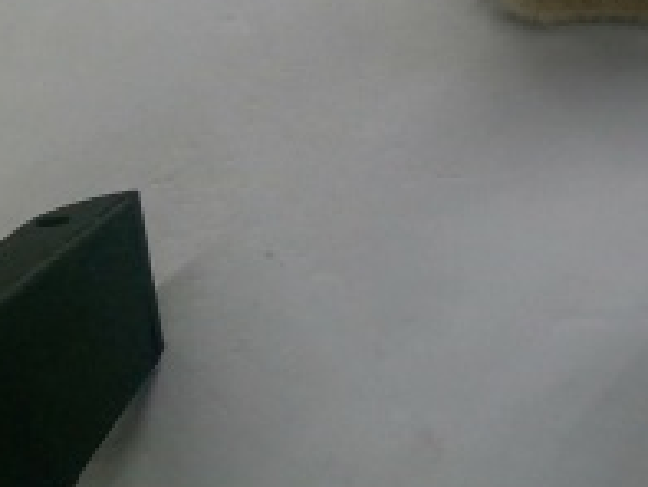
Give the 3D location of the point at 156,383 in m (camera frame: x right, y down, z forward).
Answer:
(-0.022, 0.019, 0.102)

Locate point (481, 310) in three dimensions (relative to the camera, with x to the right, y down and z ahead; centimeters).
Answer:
(2.2, 1.0, 9.9)

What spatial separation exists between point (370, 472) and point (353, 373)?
0.043 ft

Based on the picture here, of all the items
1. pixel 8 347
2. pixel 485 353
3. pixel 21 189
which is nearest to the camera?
pixel 8 347

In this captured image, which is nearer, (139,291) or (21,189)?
(139,291)

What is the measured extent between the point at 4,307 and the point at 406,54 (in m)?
0.075

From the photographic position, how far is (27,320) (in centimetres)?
7.1

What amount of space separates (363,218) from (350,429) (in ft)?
0.101

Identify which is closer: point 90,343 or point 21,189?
point 90,343

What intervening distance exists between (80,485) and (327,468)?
3.1 centimetres

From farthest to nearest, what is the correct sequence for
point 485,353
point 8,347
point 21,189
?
1. point 21,189
2. point 485,353
3. point 8,347

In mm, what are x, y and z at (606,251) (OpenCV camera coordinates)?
(42, 1, 100)

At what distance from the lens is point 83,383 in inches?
3.11

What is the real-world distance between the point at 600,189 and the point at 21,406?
0.080m

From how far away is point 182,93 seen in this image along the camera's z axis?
12.1 centimetres

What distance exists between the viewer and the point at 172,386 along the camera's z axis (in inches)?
3.99

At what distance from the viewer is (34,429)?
2.84 inches

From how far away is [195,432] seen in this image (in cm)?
9.8

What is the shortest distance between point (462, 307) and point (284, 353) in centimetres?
2.5

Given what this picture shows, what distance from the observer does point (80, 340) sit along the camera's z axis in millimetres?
78

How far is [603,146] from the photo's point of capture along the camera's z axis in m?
0.107

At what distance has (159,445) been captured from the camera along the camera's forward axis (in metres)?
0.098
